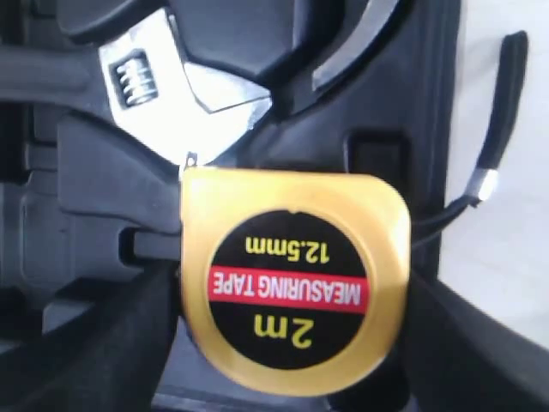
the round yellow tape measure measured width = 5.3 cm
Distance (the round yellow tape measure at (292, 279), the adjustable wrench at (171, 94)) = 8.0 cm
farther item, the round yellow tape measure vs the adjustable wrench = the adjustable wrench
